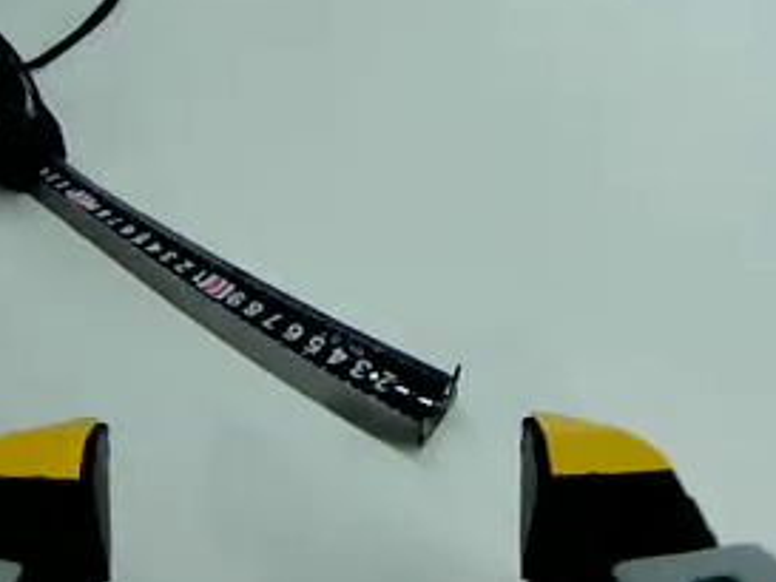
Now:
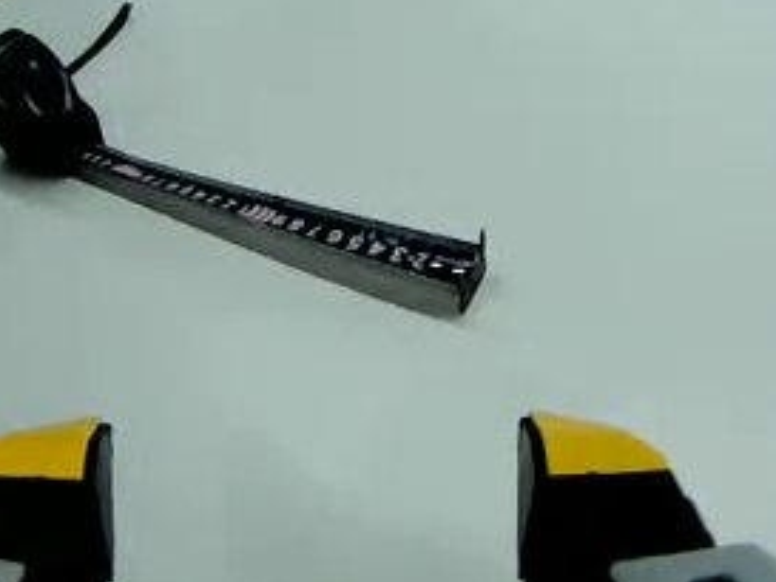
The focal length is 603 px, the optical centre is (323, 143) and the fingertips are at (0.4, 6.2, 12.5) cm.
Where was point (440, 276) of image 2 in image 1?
[402, 407]
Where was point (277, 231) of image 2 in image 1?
[231, 313]
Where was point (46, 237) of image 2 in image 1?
out of view
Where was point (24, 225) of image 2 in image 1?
out of view
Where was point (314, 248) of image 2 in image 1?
[268, 342]
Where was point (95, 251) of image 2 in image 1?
[41, 283]
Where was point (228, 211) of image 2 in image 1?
[182, 275]
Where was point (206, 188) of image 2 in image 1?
[162, 240]
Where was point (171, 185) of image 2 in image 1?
[127, 229]
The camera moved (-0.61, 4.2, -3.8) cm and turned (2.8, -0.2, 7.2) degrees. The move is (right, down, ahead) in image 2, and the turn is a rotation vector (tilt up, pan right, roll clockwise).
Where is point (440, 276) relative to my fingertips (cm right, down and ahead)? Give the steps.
Same point in image 1: (402, 407)
Lens distortion: too large to triangulate
Estimated depth ≈ 21.6 cm
Right of the camera ≈ 4.3 cm
Down from the camera ≈ 4.9 cm
From the fingertips = (right, down, depth) - fingertips = (4.3, 4.9, 21.6) - (0.4, 6.2, 12.5) = (3.9, -1.3, 9.1) cm
Between the fingers? no
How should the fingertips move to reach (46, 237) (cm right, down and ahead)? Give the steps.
Same point in image 1: out of view, so can't triangulate
Estimated depth ≈ 30.8 cm
Right of the camera ≈ -15.4 cm
Down from the camera ≈ 5.2 cm
From the fingertips = (right, down, depth) - fingertips = (-15.4, 5.2, 30.8) - (0.4, 6.2, 12.5) = (-15.8, -1.0, 18.3) cm
Between the fingers? no
